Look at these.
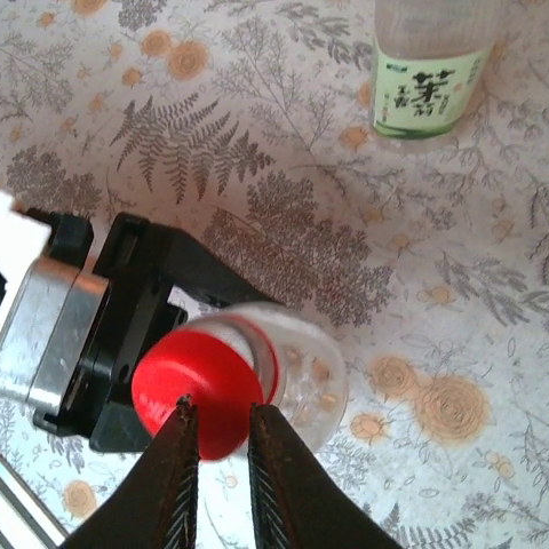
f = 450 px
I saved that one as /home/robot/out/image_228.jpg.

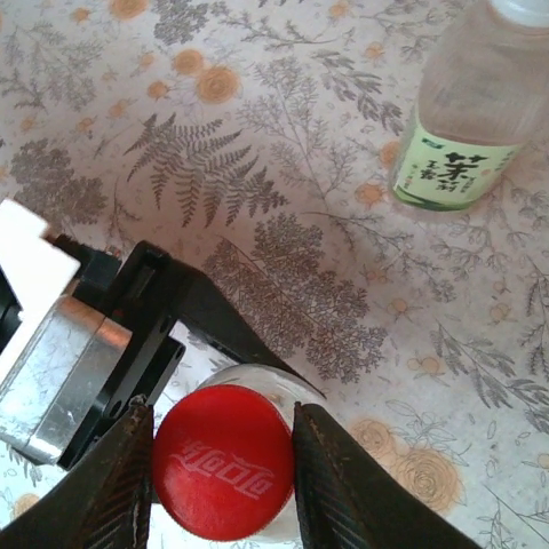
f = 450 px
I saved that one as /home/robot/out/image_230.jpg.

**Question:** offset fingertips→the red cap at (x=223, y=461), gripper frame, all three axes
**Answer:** Left by 0.0 cm; down by 0.1 cm; back by 0.8 cm

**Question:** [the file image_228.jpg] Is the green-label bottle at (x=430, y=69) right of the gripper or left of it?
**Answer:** Right

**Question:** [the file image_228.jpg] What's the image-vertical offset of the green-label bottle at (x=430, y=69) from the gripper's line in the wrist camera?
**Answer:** Up by 6.5 cm

